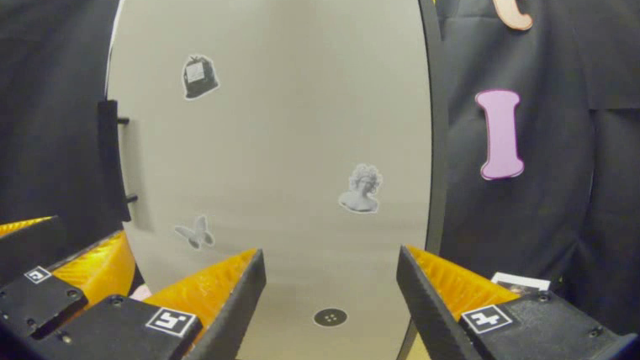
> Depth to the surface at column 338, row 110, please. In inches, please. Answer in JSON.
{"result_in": 8.6}
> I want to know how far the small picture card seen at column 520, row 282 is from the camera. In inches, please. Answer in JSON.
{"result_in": 17.1}
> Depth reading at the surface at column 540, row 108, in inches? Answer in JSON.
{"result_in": 23.5}
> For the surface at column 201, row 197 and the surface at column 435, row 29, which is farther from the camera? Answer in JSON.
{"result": "surface at column 201, row 197"}
